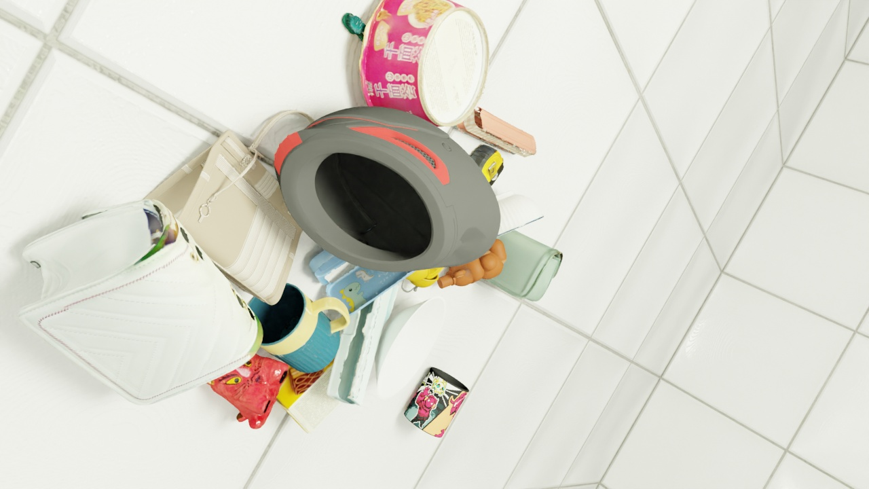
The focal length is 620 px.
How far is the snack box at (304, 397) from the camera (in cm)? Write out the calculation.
Edges: (331, 363), (306, 432)
Physical size ≈ 10.3 cm
Apparent size = √((331 − 306)² + (432 − 363)²) = 73 px
Distance = focal length × physical size / apparent size = 620 × 10.3 / 73 = 87.5 cm
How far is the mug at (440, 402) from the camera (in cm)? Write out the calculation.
Edges: (451, 375), (419, 428)
Physical size ≈ 11.5 cm
Apparent size = √((451 − 419)² + (428 − 375)²) = 62 px
Distance = focal length × physical size / apparent size = 620 × 11.5 / 62 = 115.0 cm
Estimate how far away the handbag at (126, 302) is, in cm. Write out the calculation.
Edges: (63, 228), (199, 385)
Physical size ≈ 19.8 cm
Apparent size = √((199 − 63)² + (385 − 228)²) = 208 px
Distance = focal length × physical size / apparent size = 620 × 19.8 / 208 = 59.0 cm
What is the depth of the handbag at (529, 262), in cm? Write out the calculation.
Edges: (498, 237), (560, 266)
Physical size ≈ 12.1 cm
Apparent size = √((560 − 498)² + (266 − 237)²) = 68 px
Distance = focal length × physical size / apparent size = 620 × 12.1 / 68 = 110.3 cm
